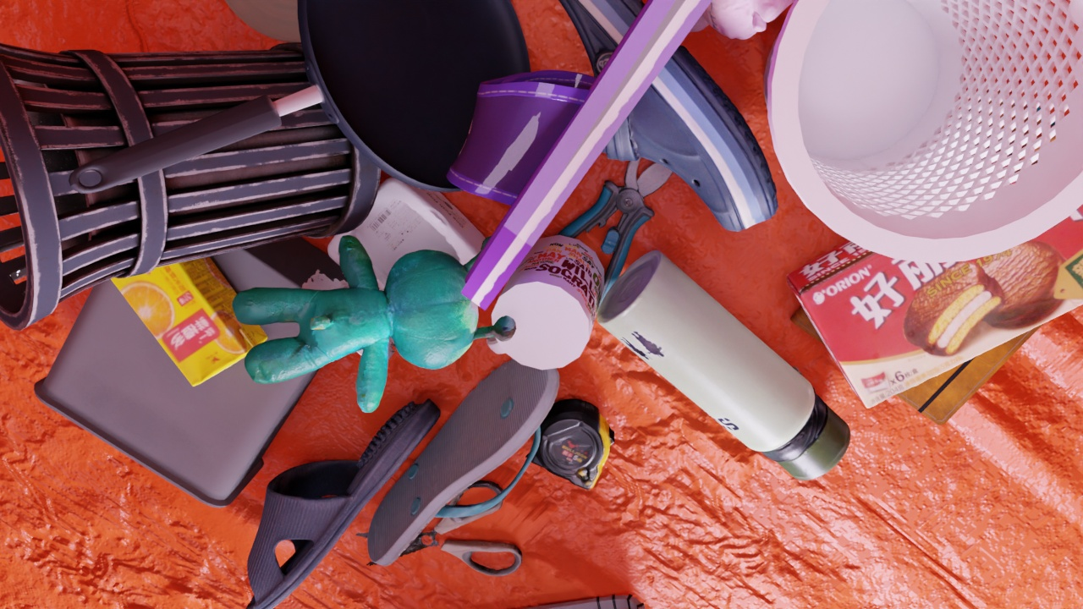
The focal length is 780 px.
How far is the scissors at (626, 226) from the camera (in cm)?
64.6
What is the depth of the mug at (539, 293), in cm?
62.3
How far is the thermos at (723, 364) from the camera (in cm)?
64.2
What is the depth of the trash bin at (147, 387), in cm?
67.0
